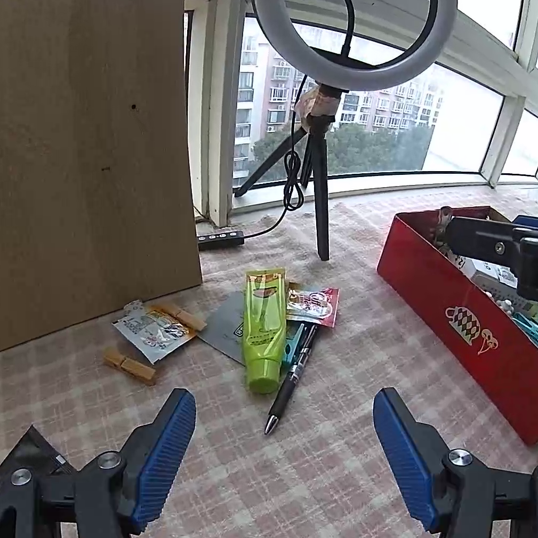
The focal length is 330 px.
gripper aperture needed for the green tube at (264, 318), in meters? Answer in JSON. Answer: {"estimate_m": 0.04}
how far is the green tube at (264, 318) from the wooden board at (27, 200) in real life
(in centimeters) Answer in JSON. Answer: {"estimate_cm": 26}
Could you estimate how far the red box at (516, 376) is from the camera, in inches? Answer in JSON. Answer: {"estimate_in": 10}
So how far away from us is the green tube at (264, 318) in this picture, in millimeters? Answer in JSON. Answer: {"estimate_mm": 317}
